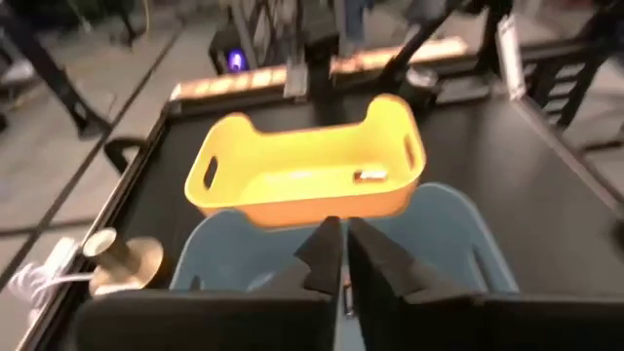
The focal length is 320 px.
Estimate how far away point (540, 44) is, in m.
0.774
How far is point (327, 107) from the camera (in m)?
0.699
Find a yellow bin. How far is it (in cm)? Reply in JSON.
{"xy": [283, 174], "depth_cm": 51.6}
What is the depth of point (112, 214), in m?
0.526
